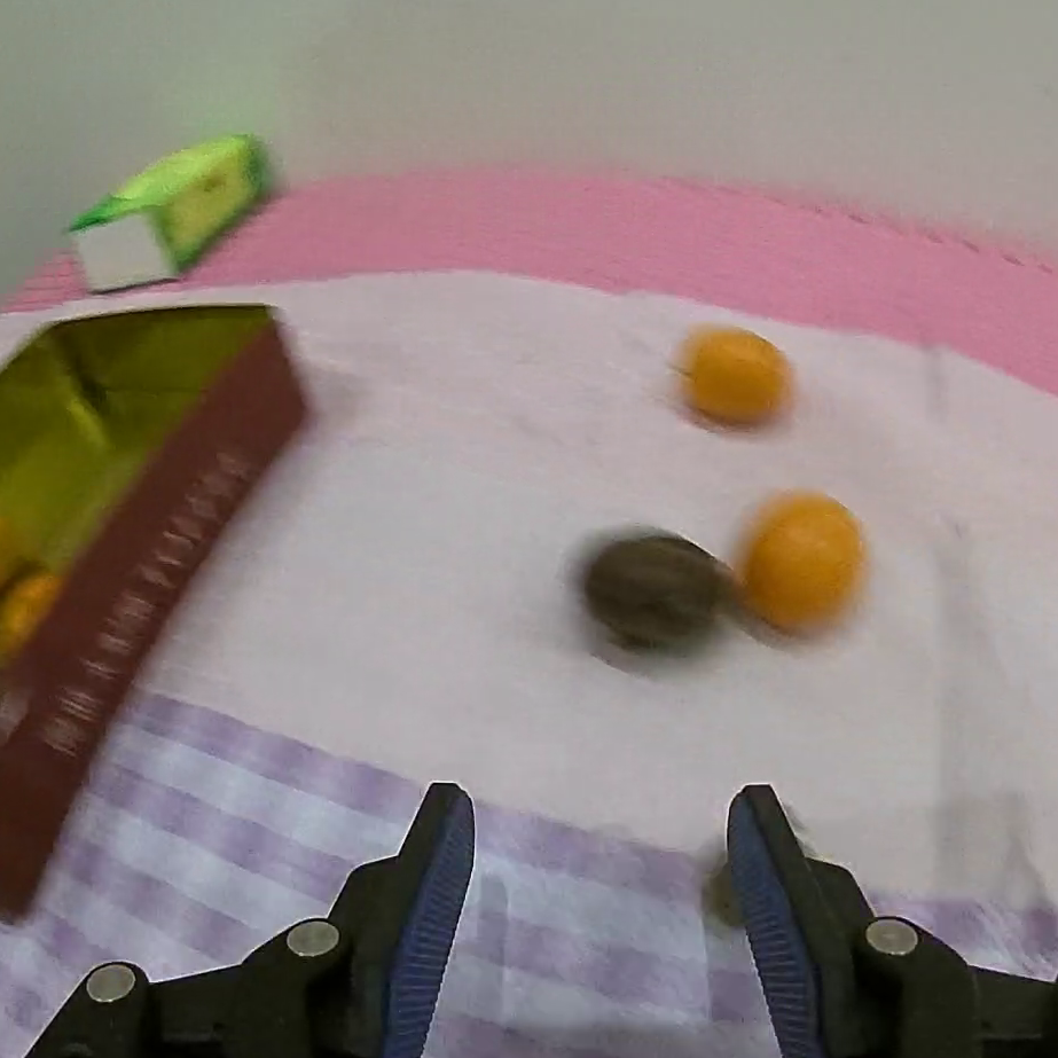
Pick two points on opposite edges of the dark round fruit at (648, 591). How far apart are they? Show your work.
Physical size ≈ 4.0 cm
Edge pixels: (579, 591), (733, 591)
Size in the image = 733 - 579 = 154 px
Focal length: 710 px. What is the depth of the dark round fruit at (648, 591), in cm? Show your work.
Distance from the camera = focal length · physical size / size in the image = 710 · 4.0 / 154 = 18.4 cm
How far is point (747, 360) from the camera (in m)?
0.233
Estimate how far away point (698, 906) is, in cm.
15.6
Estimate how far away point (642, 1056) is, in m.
0.136
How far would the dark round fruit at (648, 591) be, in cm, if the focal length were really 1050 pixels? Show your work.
Distance from the camera = focal length · physical size / size in the image = 1050 · 4.0 / 154 = 27.3 cm
